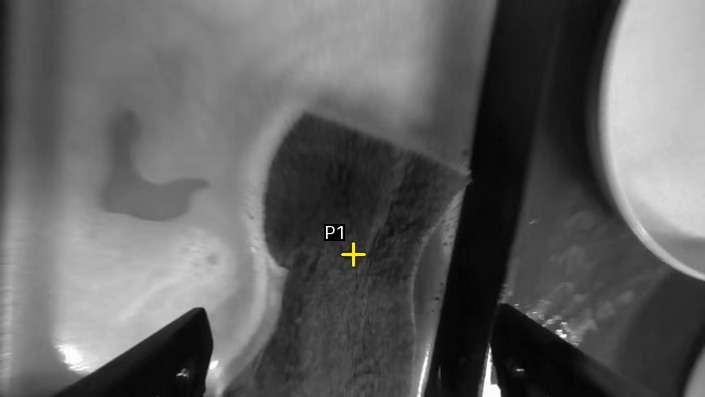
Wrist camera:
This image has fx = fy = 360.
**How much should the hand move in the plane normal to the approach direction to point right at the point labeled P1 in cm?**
right: 0.1, up: 0.3

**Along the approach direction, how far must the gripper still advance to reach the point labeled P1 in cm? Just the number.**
2.8

